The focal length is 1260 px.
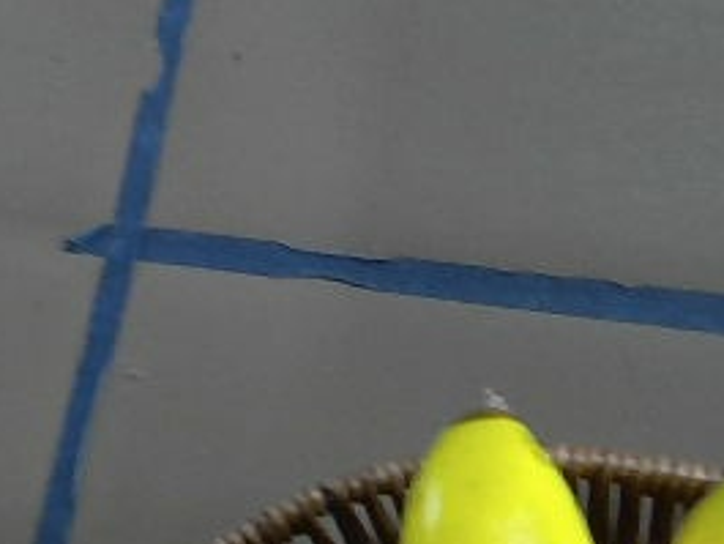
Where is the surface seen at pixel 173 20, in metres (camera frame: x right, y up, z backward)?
(-0.054, 0.072, -0.367)

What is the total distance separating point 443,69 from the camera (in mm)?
351

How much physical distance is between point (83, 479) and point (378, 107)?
0.13 meters

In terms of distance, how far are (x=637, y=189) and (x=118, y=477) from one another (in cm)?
15.3

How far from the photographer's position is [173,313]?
342mm

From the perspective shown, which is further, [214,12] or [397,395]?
[214,12]

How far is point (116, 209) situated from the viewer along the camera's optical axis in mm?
353

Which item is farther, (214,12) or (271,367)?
(214,12)

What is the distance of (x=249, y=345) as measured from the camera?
336 mm

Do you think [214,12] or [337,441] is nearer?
[337,441]

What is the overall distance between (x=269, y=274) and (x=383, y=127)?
0.05 metres

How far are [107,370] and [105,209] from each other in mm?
47

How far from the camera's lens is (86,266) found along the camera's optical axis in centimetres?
35.0

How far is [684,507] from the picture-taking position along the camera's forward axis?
0.27m

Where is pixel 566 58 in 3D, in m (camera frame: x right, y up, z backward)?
(0.053, 0.055, -0.347)

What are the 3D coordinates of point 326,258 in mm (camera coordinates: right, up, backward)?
(-10, 4, -340)

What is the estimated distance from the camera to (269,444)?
32.8 centimetres

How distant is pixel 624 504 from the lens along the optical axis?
0.27m

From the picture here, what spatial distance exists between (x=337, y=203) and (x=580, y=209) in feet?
0.21

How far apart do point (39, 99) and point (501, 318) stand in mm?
148

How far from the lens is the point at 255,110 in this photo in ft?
1.17
